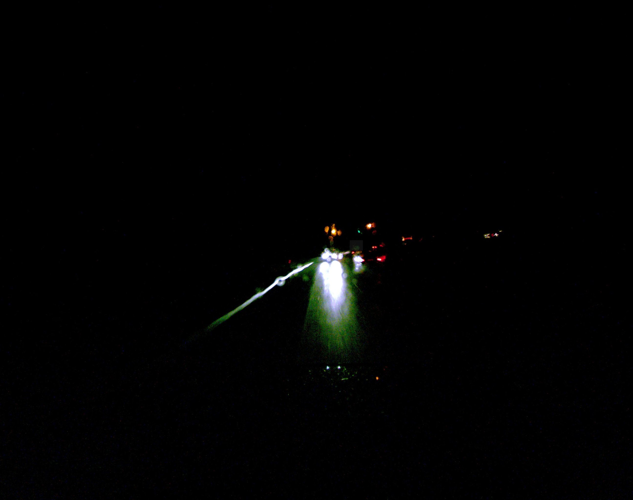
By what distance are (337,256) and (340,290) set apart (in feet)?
78.5

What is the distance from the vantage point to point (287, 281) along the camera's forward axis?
12.5 m

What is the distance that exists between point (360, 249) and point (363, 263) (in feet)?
92.9

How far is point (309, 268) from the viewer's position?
21.2m

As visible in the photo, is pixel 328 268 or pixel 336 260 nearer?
pixel 328 268

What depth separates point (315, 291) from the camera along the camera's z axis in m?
9.24

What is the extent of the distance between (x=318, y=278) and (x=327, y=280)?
41.2 inches

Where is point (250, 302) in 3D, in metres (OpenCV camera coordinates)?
(-2.14, 1.58, 7.12)

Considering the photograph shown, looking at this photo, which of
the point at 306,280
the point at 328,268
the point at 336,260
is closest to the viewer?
the point at 306,280

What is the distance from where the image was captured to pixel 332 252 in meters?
33.2

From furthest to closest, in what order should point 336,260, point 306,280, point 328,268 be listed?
point 336,260, point 328,268, point 306,280

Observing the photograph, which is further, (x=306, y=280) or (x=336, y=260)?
(x=336, y=260)

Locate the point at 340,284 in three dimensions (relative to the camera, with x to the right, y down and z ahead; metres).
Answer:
(1.07, 1.48, 10.43)

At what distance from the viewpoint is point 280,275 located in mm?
14529

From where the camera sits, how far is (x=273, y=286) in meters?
10.2

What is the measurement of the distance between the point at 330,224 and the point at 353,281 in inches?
2735

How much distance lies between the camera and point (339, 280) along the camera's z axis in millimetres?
11757

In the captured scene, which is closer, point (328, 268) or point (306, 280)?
point (306, 280)

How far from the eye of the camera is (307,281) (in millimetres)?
12038

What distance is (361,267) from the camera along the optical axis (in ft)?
56.9

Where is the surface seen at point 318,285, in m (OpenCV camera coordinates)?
(0.05, 1.57, 10.65)

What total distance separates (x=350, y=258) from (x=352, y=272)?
18589 mm

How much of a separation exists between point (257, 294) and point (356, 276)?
6.31m
